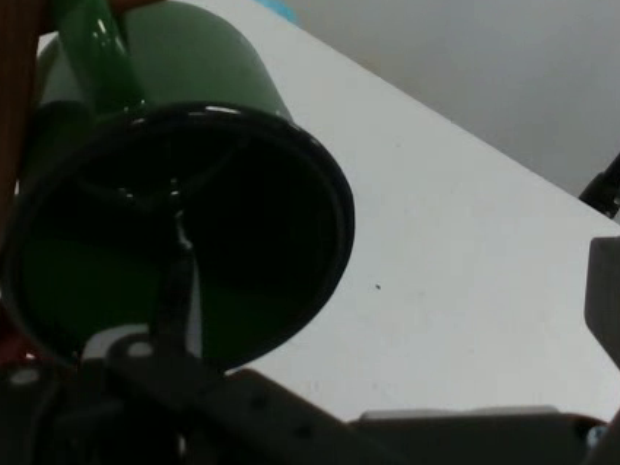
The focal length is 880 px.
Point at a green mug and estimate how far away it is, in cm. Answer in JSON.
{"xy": [161, 126], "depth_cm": 19.1}
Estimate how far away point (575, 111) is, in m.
1.097
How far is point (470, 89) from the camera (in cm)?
113.5
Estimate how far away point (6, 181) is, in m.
0.230
